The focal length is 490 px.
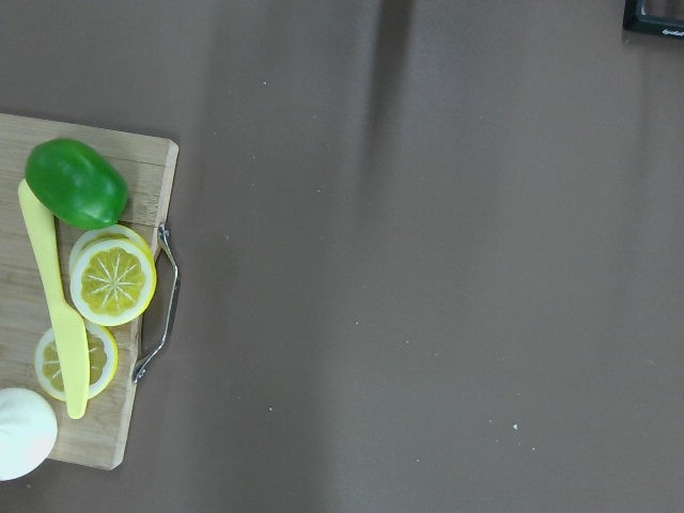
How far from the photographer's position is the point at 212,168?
371mm

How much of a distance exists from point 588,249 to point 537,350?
8.3 cm

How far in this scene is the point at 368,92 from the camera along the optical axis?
371 millimetres

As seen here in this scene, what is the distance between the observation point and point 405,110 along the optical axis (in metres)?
0.370

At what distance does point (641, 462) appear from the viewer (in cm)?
35.2

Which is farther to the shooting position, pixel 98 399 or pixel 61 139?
pixel 98 399

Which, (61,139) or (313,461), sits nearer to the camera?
(61,139)

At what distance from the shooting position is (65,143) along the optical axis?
0.319 metres

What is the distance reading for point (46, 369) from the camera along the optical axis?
0.347 meters

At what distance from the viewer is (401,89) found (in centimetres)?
37.1

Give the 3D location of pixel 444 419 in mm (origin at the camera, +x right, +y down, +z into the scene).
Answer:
(73, 119, 357)

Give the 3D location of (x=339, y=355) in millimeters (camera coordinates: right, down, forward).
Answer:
(-3, 73, 361)

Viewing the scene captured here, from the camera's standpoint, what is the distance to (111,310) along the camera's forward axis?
0.336 m

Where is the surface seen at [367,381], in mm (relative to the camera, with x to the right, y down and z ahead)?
(17, 92, 360)

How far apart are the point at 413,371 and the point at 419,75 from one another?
0.220 m

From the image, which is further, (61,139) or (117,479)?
(117,479)

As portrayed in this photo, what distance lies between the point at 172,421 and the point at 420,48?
13.09 inches

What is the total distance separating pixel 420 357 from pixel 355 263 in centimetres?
8.3

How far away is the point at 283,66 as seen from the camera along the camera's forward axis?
1.226 ft

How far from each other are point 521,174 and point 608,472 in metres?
0.223
